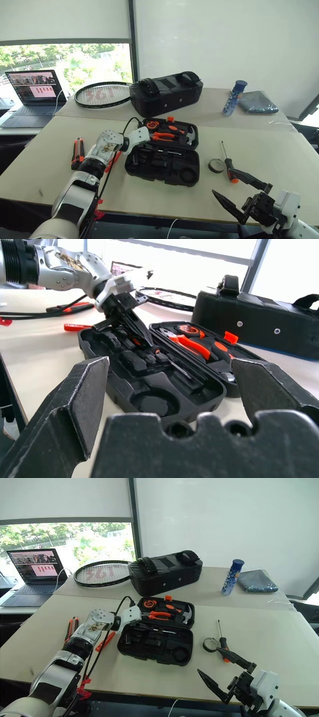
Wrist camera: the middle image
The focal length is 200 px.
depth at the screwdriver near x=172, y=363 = 29 centimeters
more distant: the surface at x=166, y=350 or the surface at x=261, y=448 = the surface at x=166, y=350
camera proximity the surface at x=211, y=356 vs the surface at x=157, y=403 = the surface at x=157, y=403
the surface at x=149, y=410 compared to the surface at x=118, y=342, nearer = the surface at x=149, y=410
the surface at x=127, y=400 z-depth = 21 centimeters
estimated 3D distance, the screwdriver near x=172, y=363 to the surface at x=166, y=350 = 4 centimeters
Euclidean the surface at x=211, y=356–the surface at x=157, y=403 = 15 centimeters
